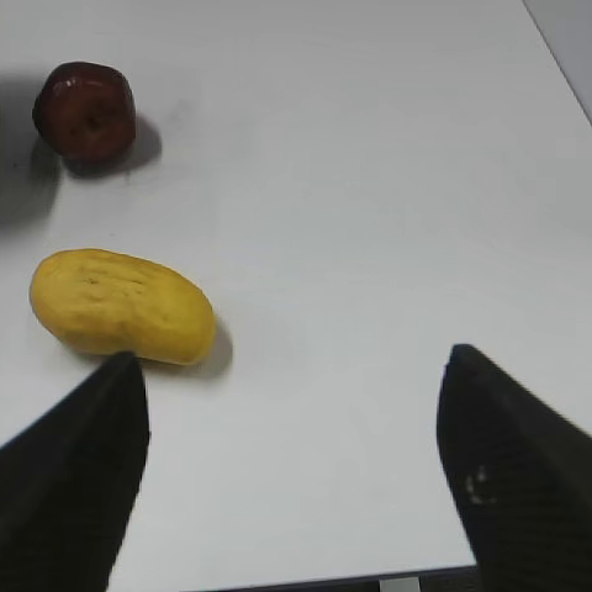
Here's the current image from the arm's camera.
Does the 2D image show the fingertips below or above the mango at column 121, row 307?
below
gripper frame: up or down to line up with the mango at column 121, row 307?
down
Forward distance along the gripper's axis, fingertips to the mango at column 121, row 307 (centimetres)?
about 19.0 centimetres
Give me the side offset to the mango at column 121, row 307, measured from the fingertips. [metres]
0.090 metres to the left
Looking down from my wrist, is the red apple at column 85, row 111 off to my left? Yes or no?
yes
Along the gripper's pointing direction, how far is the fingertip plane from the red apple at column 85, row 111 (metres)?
about 0.338 metres
